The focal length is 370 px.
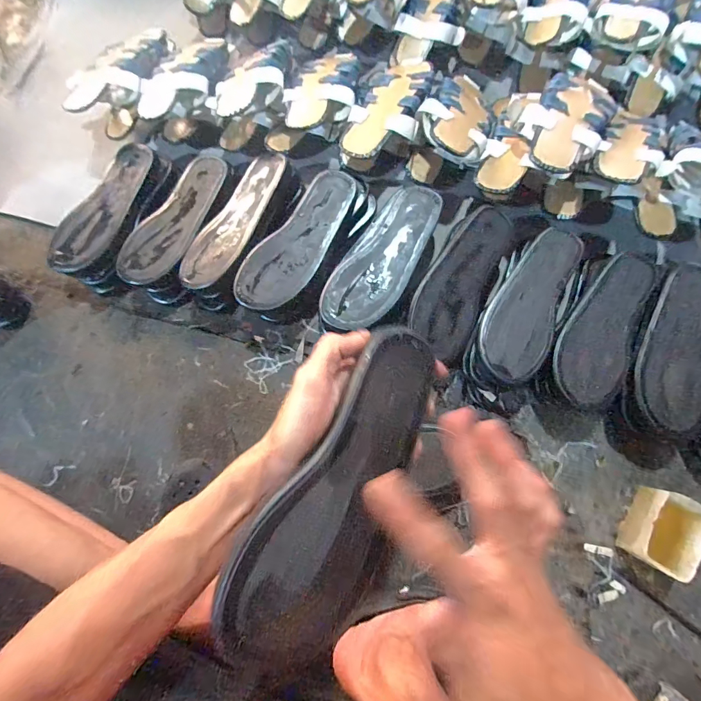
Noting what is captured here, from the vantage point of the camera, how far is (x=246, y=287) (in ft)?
1.71

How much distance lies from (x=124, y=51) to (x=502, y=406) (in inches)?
34.60

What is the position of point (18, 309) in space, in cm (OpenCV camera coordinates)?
(-55.6, -6.9, 62.4)

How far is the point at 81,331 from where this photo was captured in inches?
24.97

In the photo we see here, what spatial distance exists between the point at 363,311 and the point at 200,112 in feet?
1.60

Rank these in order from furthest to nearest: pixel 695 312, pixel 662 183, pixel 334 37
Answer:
pixel 334 37
pixel 662 183
pixel 695 312

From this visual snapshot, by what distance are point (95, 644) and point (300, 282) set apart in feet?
1.37

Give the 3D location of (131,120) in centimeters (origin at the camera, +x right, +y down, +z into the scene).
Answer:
(-40.2, -42.4, 68.6)

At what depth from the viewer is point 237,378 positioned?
580 mm

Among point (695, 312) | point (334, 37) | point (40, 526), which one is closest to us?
point (40, 526)

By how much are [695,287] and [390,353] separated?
0.53 meters

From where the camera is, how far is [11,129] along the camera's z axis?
28.23 inches

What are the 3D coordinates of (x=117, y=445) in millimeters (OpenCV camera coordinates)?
(-364, 149, 582)

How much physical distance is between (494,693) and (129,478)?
0.56 meters

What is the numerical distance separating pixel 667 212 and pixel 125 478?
0.91 m

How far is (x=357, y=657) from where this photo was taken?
0.42 m

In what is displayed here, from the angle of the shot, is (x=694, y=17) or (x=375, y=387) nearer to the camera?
(x=375, y=387)

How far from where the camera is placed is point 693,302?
0.53m

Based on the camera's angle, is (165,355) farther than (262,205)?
Yes

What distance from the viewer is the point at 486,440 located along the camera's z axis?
0.774 ft

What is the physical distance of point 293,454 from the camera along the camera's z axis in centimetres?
25.1

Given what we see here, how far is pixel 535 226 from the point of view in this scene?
1.883 feet

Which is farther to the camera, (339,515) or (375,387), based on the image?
(375,387)
